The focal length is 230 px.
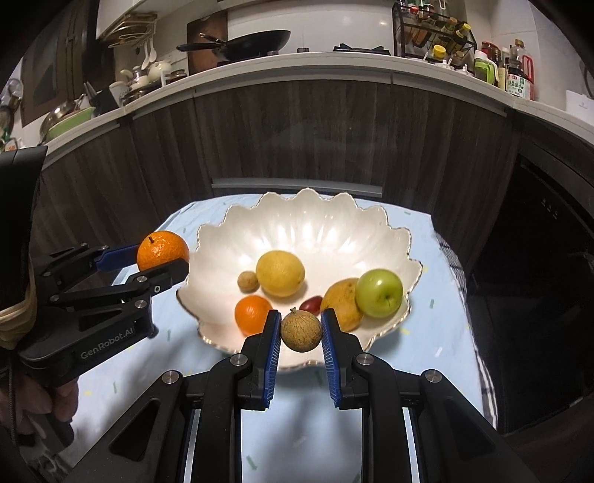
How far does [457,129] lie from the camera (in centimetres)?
43.2

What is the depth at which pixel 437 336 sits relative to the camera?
21.8 centimetres

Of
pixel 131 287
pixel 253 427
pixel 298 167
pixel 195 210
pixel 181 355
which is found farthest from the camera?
pixel 298 167

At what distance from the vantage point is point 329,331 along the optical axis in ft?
0.314

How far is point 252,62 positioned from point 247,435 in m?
0.727

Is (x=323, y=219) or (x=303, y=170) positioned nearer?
(x=323, y=219)

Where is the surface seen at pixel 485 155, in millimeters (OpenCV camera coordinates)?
(524, -284, 444)

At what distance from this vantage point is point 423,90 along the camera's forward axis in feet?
1.311

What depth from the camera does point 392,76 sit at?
15.79 inches

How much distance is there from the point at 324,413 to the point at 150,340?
0.739ft

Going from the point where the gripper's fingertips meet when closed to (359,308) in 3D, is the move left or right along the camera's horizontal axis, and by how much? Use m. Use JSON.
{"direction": "right", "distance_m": 0.057}

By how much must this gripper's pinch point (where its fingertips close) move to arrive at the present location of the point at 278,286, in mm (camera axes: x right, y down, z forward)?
(-25, -3, 121)

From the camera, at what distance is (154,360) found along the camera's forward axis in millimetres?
213

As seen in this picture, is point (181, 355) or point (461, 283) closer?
point (181, 355)

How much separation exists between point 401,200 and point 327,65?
1.443 feet

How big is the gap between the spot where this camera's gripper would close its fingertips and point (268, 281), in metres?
0.128

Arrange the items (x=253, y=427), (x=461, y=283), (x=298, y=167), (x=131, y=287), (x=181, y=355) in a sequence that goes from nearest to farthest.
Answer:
(x=131, y=287), (x=253, y=427), (x=181, y=355), (x=461, y=283), (x=298, y=167)

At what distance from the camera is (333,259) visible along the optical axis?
32.8cm

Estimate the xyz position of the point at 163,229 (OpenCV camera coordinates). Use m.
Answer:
(-0.284, -0.055, 0.413)

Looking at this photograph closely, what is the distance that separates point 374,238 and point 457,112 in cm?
47.5

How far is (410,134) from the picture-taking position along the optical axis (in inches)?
19.40

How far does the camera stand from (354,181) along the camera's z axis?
63.1 cm

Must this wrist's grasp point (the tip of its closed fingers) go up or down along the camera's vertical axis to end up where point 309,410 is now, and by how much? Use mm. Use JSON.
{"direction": "down", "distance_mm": 108}

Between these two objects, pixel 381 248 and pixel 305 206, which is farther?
pixel 305 206

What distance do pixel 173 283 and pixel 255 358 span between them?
10.3 centimetres

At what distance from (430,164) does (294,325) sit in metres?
0.629

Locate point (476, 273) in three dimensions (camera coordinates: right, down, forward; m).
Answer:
(0.624, 0.061, 0.635)
